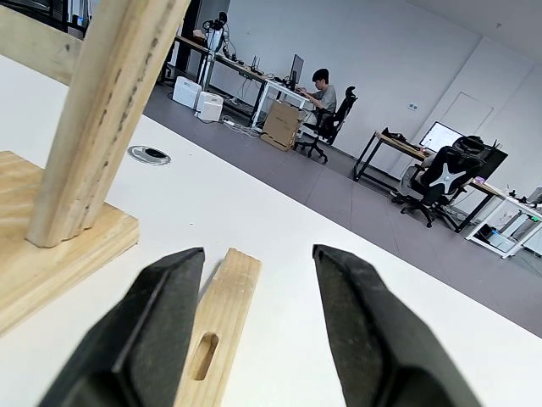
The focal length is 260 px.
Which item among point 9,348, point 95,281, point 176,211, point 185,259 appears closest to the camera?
point 185,259

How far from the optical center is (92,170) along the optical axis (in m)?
0.144

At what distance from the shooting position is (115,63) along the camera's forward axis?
0.380 feet

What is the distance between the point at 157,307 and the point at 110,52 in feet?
0.380

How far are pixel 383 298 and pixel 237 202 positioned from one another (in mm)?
285

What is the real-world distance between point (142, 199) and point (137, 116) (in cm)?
14.1

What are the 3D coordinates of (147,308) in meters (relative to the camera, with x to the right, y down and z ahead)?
(-0.028, 0.020, 0.060)

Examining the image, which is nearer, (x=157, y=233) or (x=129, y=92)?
(x=129, y=92)

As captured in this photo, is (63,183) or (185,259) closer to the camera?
(185,259)

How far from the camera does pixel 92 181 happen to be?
0.150 m

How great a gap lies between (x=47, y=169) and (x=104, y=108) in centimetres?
4.7

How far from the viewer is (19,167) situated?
20.2 cm

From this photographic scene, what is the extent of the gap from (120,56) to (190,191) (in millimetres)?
208

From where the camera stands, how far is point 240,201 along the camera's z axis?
1.120ft

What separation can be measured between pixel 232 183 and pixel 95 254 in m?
0.222

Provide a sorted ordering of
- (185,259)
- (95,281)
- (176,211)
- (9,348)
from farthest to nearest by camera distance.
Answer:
(176,211)
(95,281)
(9,348)
(185,259)

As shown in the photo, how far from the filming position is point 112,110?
13.0cm

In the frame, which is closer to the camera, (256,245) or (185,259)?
(185,259)

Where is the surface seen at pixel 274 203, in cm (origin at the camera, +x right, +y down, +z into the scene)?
(0.9, -2.7, 37.1)

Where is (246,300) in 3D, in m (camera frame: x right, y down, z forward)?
(-0.016, 0.056, 0.185)

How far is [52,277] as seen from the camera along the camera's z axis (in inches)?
5.80

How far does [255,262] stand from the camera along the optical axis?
22.2cm

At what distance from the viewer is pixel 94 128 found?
0.128 metres
